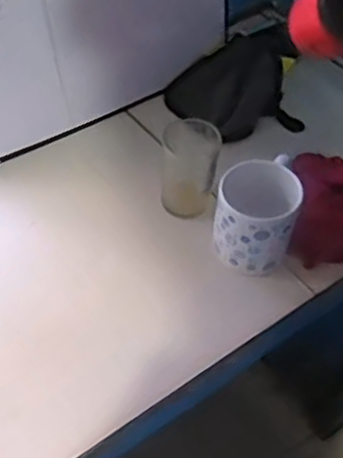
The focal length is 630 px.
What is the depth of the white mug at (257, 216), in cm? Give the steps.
Edges: (257, 159), (257, 276)
Actual size ≈ 12.4 cm
Size in the image = 276 − 159 = 117 px
Distance from the camera = focal length × actual size / size in the image = 630 × 12.4 / 117 = 66.8 cm
